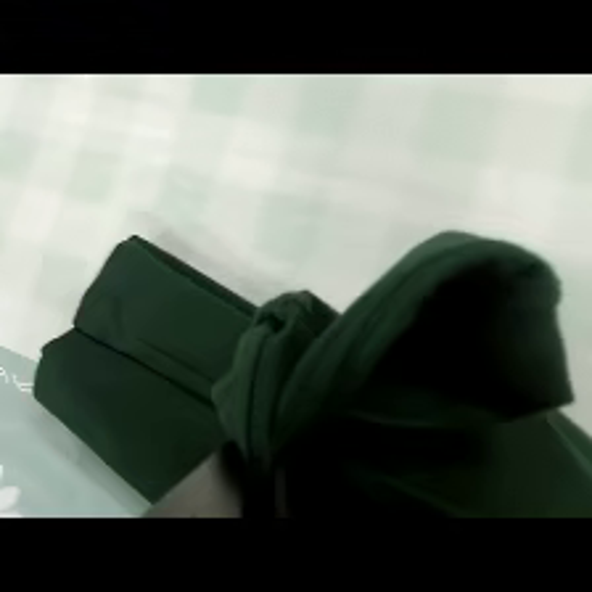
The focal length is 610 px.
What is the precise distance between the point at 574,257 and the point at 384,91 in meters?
0.139

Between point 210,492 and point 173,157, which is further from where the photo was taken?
point 173,157

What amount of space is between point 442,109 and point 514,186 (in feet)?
0.193

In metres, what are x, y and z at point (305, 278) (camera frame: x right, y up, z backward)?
(0.028, 0.029, -0.350)

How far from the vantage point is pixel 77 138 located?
1.439 feet

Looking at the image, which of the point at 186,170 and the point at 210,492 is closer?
the point at 210,492

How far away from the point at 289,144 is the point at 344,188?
0.157 ft

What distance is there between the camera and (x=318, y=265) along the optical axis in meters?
0.348

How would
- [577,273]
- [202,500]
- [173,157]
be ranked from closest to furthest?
[202,500] < [577,273] < [173,157]

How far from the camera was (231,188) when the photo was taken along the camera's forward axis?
381mm

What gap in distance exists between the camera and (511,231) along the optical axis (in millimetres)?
306

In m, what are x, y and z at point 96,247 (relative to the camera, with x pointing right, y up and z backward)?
(-0.111, 0.057, -0.419)

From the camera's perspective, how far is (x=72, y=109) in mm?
445

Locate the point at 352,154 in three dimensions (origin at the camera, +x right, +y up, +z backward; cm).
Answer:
(5.5, 10.0, -34.8)

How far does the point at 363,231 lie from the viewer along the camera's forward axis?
33.9 cm

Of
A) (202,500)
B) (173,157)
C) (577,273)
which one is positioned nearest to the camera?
(202,500)

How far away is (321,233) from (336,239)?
10 mm

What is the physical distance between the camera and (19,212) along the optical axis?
1.484 feet

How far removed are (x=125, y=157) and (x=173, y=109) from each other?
0.151ft

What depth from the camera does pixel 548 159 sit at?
0.995ft

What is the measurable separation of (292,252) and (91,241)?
0.152 m

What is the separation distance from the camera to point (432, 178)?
0.327 meters
